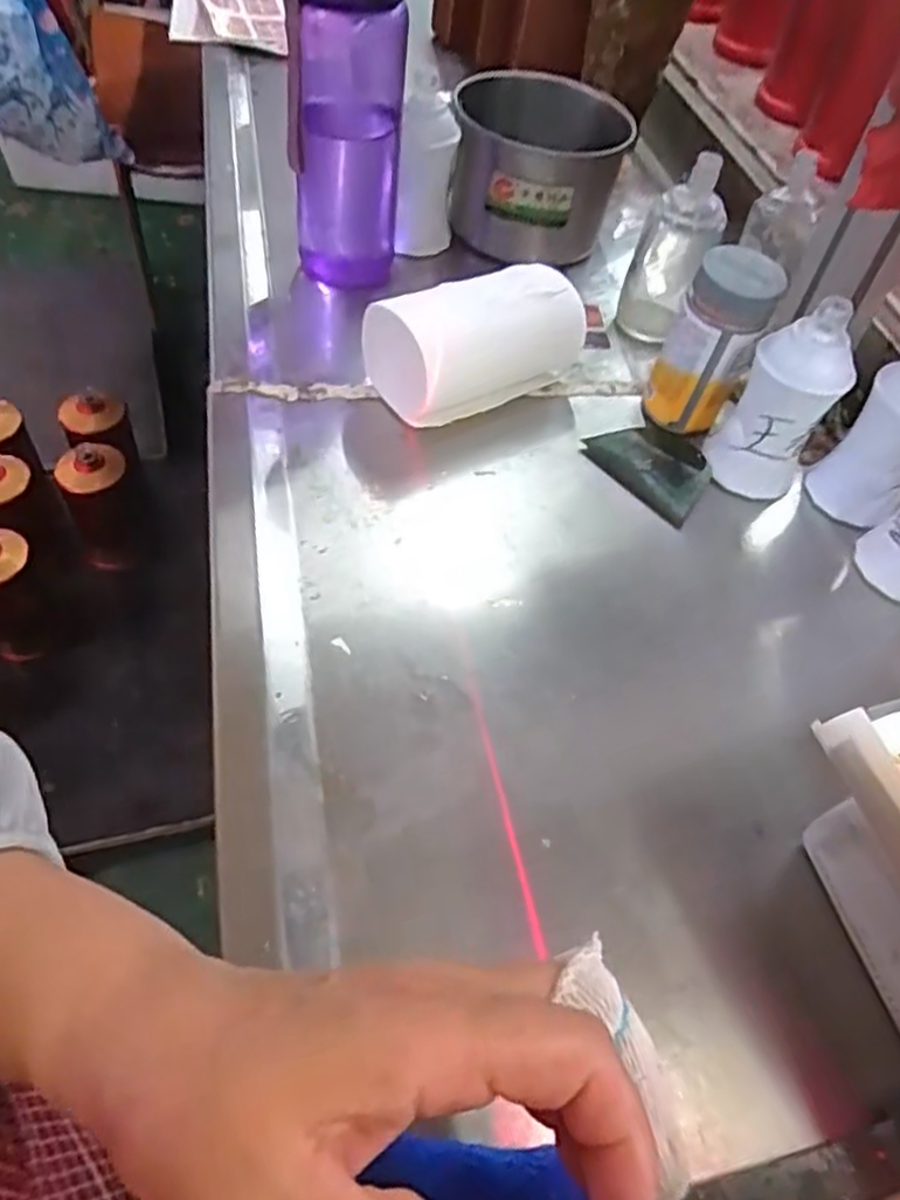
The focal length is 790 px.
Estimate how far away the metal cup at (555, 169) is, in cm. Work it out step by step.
Edge pixels: (543, 73), (544, 265)
Physical size: about 15.4 cm
Size in the image = sqrt((544 - 543)^2 + (265 - 73)^2) = 192 px
Depth = focal length * physical size / size in the image = 790 * 15.4 / 192 = 63.4 cm
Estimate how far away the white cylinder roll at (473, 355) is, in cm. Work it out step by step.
Edge pixels: (365, 375), (585, 312)
Physical size: about 14.8 cm
Size in the image = sqrt((585 - 365)^2 + (375 - 312)^2) = 229 px
Depth = focal length * physical size / size in the image = 790 * 14.8 / 229 = 51.1 cm
